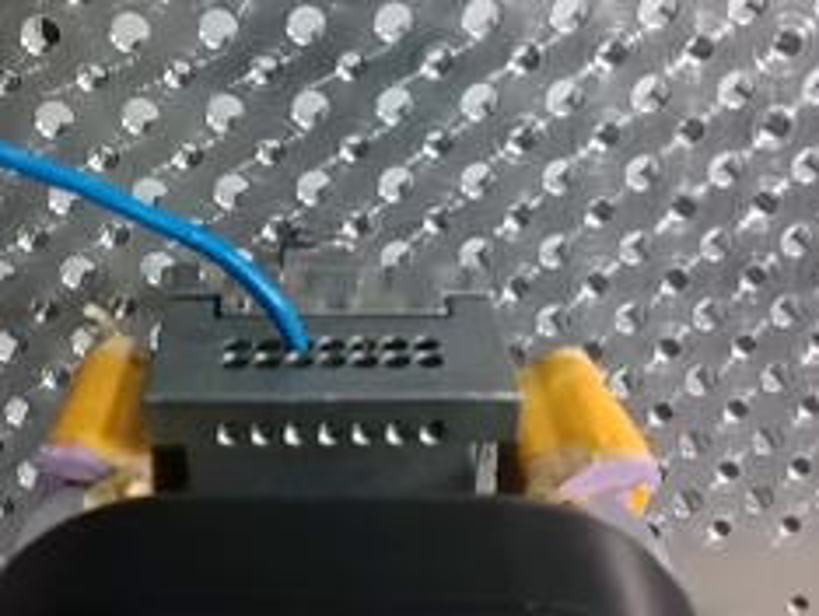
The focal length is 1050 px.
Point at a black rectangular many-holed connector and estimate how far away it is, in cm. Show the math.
Location: (365, 414)
Edges: (148, 392), (516, 392)
Size in pixels = 516 - 148 = 368 px
Actual size ~ 3.9 cm
Depth = focal length * actual size / size in pixels = 1050 * 3.9 / 368 = 11.1 cm
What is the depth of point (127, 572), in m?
0.082
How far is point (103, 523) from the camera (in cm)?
8.6
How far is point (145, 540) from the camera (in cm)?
8.3
